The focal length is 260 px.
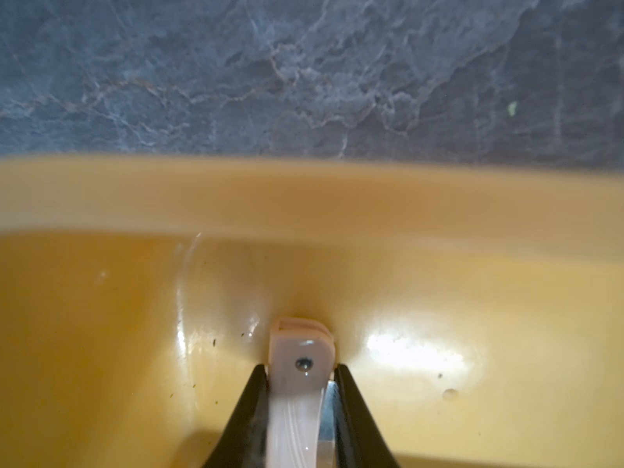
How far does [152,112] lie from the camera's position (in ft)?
0.250

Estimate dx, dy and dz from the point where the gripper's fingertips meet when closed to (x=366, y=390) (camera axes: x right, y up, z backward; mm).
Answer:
(24, -4, -1)

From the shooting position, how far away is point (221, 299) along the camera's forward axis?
0.294 ft

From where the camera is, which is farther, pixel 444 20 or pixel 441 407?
pixel 441 407

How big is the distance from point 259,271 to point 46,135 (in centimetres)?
8.0

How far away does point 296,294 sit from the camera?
88 millimetres

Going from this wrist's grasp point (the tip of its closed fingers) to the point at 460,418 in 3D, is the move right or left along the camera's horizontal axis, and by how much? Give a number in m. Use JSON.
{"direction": "right", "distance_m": 0.060}

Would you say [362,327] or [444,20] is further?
[362,327]

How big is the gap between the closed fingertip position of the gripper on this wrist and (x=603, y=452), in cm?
11.8

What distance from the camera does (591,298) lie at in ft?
0.281

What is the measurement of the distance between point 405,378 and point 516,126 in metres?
0.082

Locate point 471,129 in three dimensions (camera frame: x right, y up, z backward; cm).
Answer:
(4.5, 2.8, -7.6)

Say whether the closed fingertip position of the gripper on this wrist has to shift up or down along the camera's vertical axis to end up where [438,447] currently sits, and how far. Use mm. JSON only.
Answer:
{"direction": "down", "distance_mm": 29}

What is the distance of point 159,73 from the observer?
0.240 ft

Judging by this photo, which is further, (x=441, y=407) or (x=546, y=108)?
(x=441, y=407)

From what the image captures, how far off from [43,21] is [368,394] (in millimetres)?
150

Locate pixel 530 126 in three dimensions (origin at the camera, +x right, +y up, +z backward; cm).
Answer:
(6.0, 2.8, -7.5)

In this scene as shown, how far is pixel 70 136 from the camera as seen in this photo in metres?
0.079

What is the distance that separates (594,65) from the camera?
7.0 centimetres

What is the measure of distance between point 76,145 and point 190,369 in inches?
3.23

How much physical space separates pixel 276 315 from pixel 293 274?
16 millimetres

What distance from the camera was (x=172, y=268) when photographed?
0.285 ft

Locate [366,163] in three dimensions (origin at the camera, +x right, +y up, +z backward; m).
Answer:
(0.016, 0.020, -0.079)

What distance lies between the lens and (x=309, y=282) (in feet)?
0.286
